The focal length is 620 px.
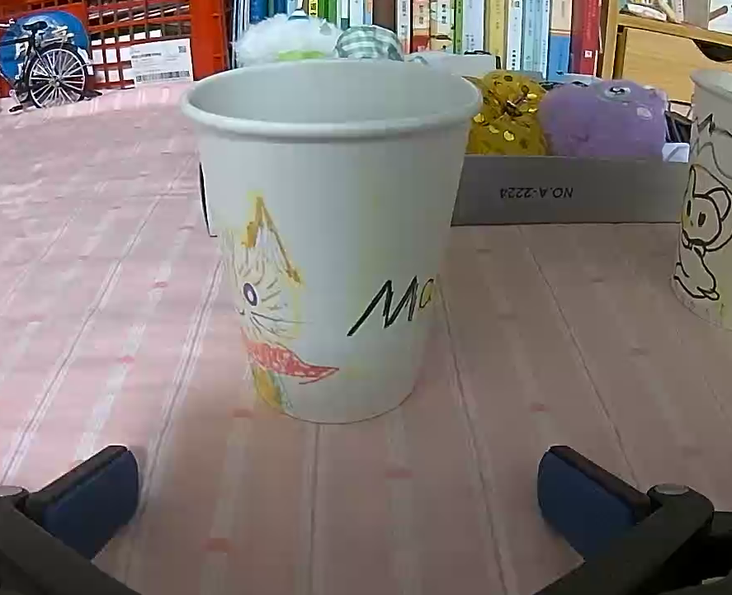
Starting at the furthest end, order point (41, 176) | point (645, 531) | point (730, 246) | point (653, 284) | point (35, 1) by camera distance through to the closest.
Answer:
1. point (35, 1)
2. point (41, 176)
3. point (653, 284)
4. point (730, 246)
5. point (645, 531)

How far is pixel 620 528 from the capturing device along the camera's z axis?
3.96 inches

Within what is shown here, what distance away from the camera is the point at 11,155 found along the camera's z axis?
0.379m

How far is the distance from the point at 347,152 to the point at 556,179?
17.1cm

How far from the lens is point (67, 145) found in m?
0.389

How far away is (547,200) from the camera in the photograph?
0.274 m

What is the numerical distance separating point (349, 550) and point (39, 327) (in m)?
0.143

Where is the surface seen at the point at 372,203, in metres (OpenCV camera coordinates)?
(0.001, -0.020, 0.133)

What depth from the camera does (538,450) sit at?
6.37 inches

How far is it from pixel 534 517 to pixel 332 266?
7.9 cm

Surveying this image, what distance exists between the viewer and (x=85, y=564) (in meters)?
0.069

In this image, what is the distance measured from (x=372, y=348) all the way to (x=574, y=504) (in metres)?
0.065

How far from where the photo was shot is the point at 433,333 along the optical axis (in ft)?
0.686

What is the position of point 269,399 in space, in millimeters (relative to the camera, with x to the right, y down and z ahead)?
(-28, 29, 175)

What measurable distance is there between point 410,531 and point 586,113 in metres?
0.263

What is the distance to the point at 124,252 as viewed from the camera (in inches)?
9.95

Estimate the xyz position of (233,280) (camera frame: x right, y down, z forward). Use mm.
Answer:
(-34, -5, 158)

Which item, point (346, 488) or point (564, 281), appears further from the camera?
point (564, 281)

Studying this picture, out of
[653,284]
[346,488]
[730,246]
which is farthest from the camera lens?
[653,284]

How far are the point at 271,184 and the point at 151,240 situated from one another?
0.153 metres

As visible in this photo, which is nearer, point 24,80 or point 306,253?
point 306,253

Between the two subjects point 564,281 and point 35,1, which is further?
point 35,1

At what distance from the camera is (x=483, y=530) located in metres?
0.139
